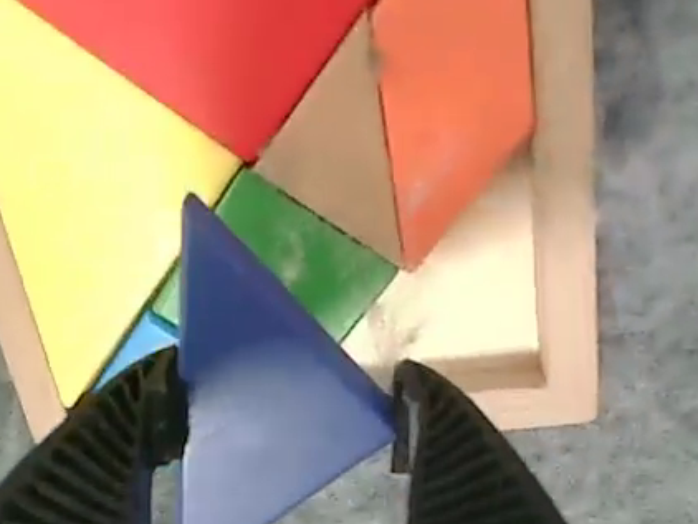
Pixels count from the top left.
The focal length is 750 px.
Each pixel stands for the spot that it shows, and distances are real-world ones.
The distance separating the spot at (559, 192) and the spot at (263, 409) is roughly 7 cm.
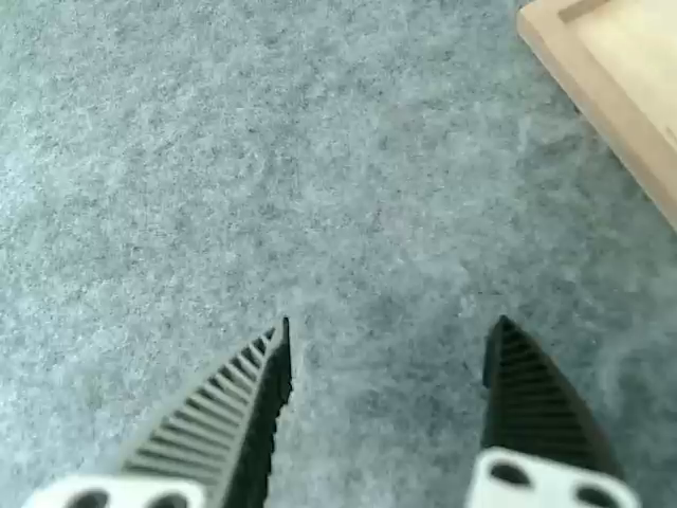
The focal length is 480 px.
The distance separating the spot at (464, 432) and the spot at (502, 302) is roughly 3 cm.
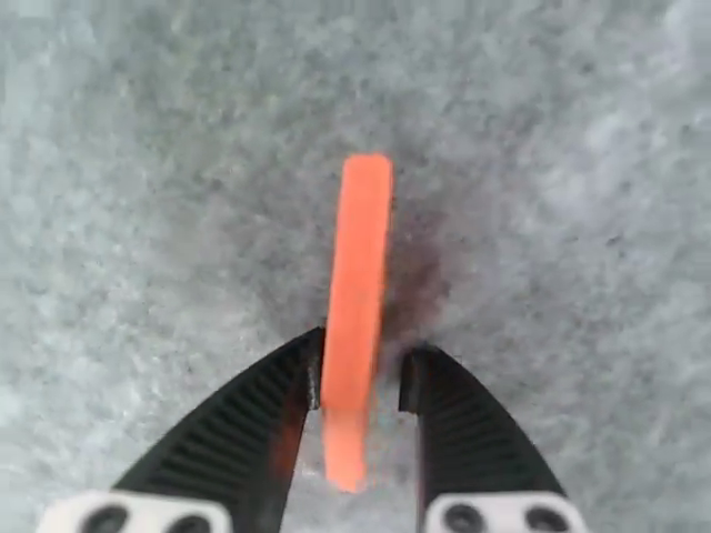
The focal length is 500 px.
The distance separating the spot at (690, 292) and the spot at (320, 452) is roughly 10 cm.
